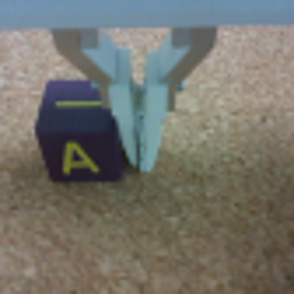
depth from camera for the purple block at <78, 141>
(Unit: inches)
6.0 in

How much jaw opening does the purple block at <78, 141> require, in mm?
32 mm

